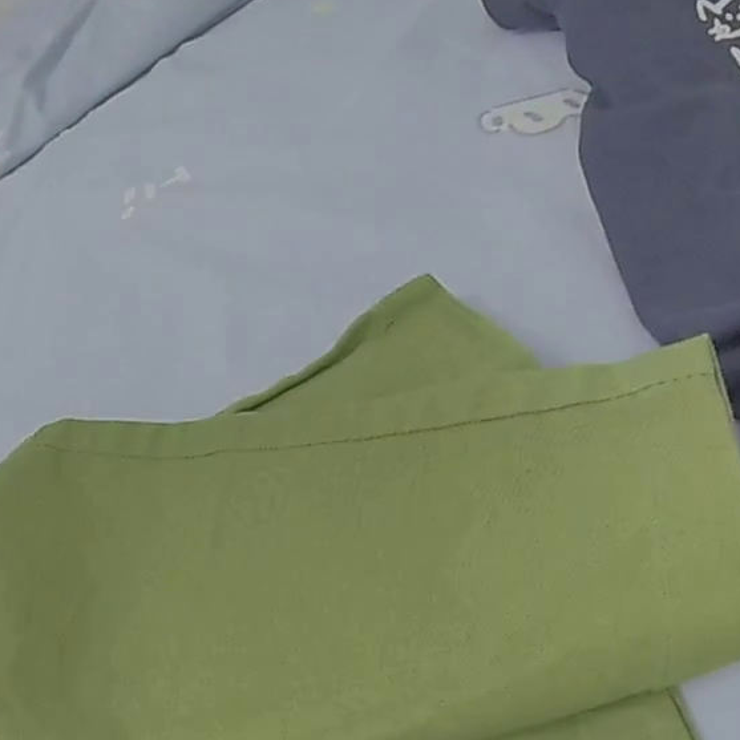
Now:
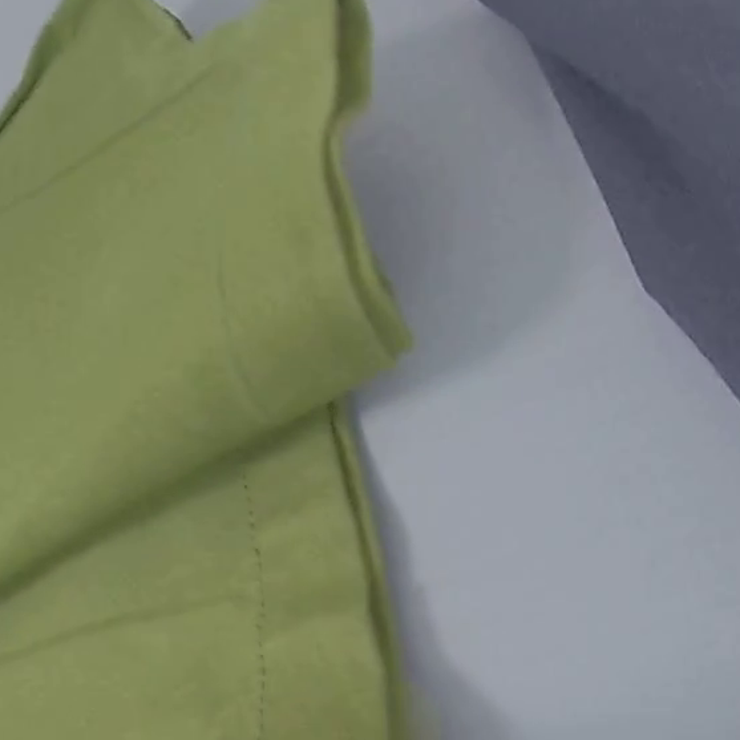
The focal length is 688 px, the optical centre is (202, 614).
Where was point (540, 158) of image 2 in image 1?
out of view
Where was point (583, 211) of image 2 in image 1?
out of view
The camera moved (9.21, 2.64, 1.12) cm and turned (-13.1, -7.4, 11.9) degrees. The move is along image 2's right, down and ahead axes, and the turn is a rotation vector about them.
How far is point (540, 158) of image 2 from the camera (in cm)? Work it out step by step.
Same point in image 1: out of view, so can't triangulate
Estimated depth ≈ 9.5 cm
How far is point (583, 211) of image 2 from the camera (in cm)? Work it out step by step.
Same point in image 1: out of view, so can't triangulate
Estimated depth ≈ 9.1 cm
